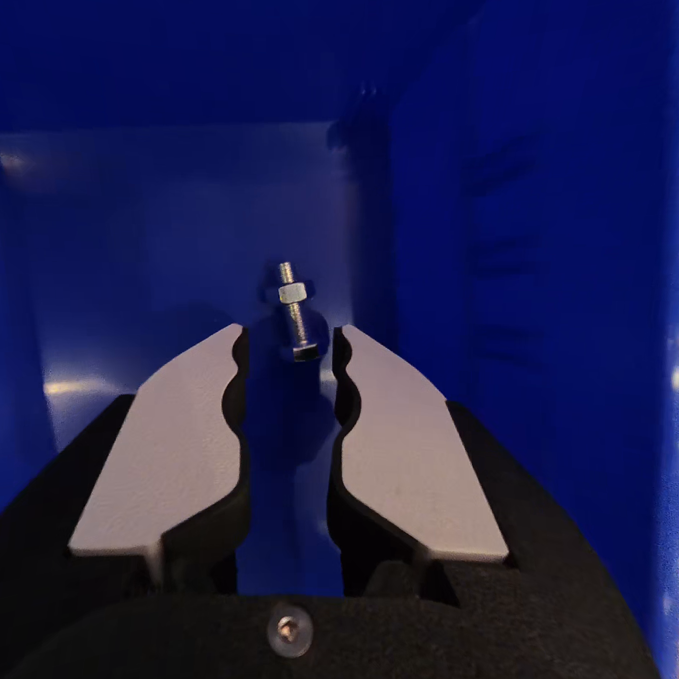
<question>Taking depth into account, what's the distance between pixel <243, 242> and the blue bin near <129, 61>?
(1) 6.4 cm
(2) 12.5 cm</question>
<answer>1</answer>
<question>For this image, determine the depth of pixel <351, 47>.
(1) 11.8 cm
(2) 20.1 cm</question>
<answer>1</answer>
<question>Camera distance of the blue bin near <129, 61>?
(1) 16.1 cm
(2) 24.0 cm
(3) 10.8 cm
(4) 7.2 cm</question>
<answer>3</answer>
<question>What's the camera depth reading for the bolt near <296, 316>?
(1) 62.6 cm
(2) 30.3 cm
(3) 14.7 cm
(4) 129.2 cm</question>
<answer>3</answer>
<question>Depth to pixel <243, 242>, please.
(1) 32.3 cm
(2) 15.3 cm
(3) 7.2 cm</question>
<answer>2</answer>
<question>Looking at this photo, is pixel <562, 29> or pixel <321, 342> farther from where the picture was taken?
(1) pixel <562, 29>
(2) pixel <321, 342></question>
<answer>2</answer>
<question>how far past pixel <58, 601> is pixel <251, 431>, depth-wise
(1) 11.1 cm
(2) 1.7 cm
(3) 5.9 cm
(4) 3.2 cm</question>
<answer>1</answer>
